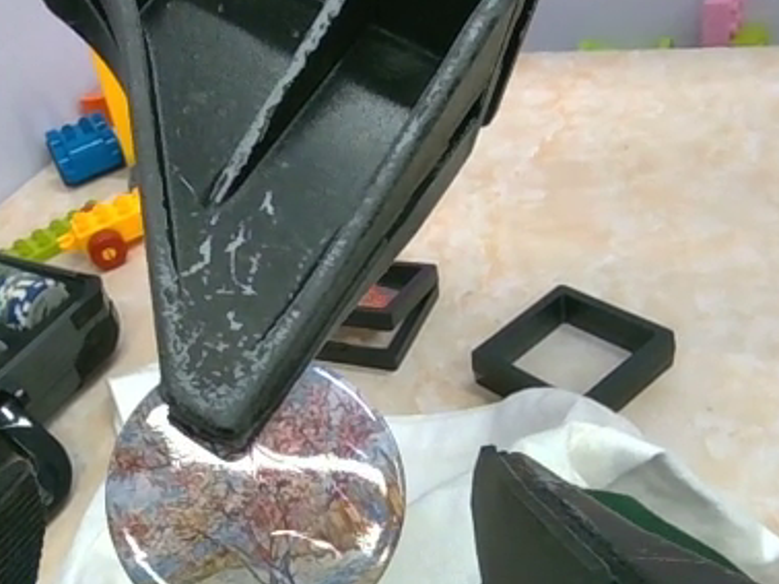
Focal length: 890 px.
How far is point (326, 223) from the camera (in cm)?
13.6
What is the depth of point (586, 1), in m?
0.754
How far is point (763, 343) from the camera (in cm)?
42.6
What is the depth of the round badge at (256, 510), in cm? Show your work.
Actual size ~ 4.3 cm
Opposite edges: (109, 534), (402, 488)
Apparent size = sqrt((402 - 109)**2 + (534 - 488)**2) = 297 px
Distance = focal length * actual size / apparent size = 890 * 4.3 / 297 = 12.9 cm
